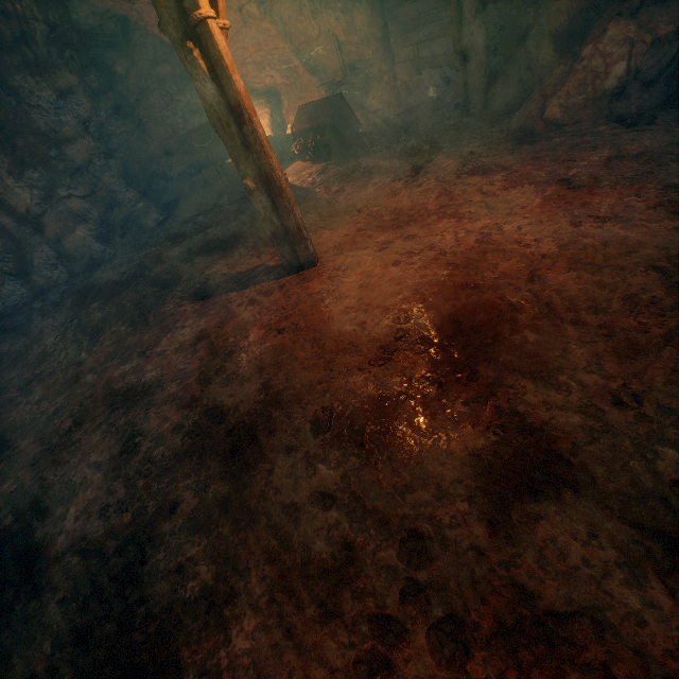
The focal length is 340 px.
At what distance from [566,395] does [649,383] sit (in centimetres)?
52

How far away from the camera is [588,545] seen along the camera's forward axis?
1.79 meters

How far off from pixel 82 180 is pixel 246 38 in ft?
21.8

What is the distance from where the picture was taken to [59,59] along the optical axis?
8422 mm

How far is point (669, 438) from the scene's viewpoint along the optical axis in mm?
2072

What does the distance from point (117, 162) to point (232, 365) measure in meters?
10.3

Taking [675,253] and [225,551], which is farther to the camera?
[675,253]

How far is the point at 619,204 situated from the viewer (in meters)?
3.77

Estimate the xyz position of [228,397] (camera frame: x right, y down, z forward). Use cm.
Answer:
(-121, 63, 371)

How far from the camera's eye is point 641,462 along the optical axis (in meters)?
2.05

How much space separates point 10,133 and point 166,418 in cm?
945

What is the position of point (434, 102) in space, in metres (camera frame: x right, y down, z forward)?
(2.46, -6.13, 8.78)

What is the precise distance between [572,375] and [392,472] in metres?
1.54

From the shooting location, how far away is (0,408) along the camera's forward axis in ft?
16.9

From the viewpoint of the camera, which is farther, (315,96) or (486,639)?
(315,96)

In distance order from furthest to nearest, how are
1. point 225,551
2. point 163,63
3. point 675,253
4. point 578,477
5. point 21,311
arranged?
point 163,63 → point 21,311 → point 675,253 → point 225,551 → point 578,477

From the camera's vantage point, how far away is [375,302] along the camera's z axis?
3848 millimetres

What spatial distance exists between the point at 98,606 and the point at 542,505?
323 centimetres

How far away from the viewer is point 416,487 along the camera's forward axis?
2.25 metres

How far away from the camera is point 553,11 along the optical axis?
6.00 m

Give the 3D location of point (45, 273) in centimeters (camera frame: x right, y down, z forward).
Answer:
(-759, -171, 875)

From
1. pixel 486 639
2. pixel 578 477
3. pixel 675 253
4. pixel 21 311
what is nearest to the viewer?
pixel 486 639

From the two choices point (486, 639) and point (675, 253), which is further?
point (675, 253)
